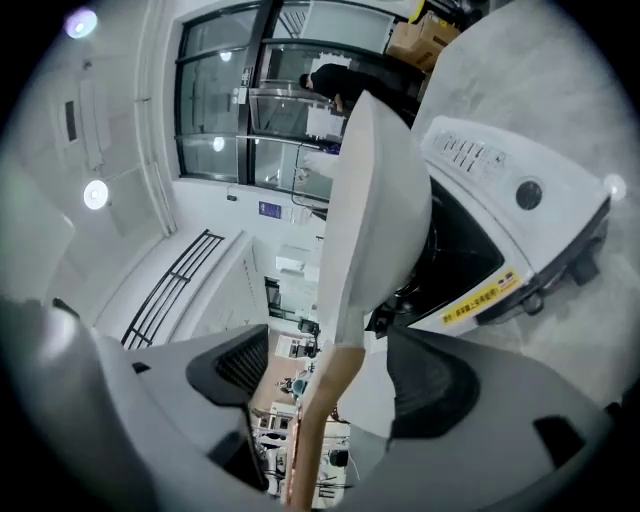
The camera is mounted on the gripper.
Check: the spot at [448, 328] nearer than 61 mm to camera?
No
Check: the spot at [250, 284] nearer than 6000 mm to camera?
Yes
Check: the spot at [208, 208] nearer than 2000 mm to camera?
No
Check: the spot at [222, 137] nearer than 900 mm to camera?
No
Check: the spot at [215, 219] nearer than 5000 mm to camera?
Yes
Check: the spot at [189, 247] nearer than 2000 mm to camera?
No
